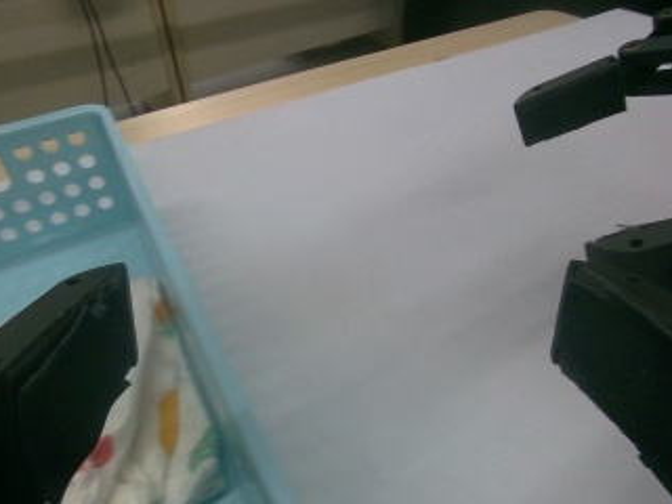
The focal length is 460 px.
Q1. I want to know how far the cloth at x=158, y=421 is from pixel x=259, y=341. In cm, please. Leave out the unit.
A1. 6.5

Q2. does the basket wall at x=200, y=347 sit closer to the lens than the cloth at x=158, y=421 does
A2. yes

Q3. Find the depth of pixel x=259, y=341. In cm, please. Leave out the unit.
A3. 23.8

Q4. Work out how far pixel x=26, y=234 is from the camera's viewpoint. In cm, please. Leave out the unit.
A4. 26.9

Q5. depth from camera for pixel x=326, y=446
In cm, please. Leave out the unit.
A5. 19.9

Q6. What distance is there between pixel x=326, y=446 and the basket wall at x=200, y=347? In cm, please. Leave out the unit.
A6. 8.9

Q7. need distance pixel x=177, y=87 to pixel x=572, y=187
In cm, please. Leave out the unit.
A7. 139.4

